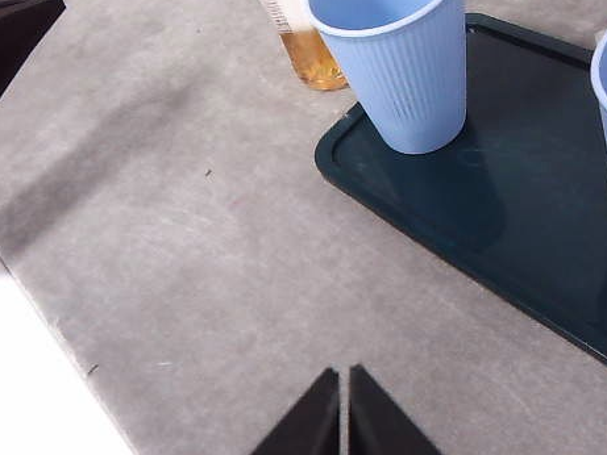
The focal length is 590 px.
depth order the point at (x=38, y=307) vs the tray at (x=528, y=247) - farther: The point at (x=38, y=307).
the tray at (x=528, y=247) → the point at (x=38, y=307) length: 327 millimetres.
camera depth of the point at (x=419, y=162): 364 millimetres.
sensor-to-point at (x=336, y=400) distance: 106 millimetres.
the point at (x=580, y=41) z-depth: 374 millimetres.
